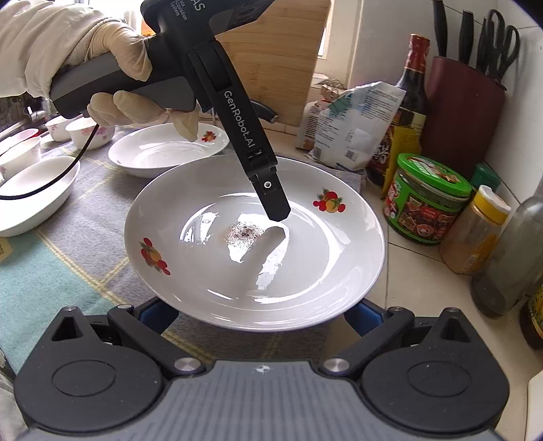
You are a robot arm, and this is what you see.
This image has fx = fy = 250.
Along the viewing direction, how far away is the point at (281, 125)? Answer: Roughly 497 mm.
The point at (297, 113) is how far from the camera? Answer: I'd say 379 mm.
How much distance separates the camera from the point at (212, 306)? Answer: It's 123 mm away.
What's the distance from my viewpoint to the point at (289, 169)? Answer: The depth is 216 mm.
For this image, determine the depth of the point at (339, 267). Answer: Close to 154 mm.
